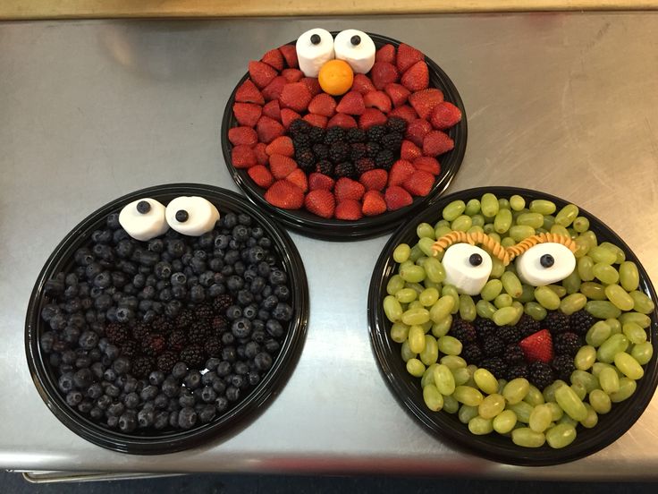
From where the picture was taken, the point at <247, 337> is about 63.6cm away.
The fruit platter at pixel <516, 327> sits 61.4cm from the camera.
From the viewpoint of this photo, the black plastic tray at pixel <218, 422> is 60.8cm away.
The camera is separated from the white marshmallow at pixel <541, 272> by 62.2cm.
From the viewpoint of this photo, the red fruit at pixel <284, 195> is 67.9cm away.
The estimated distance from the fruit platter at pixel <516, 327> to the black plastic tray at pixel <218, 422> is 30.9cm.
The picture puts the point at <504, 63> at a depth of 80.0cm.
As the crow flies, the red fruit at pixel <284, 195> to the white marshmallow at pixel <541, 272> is 28.0cm.
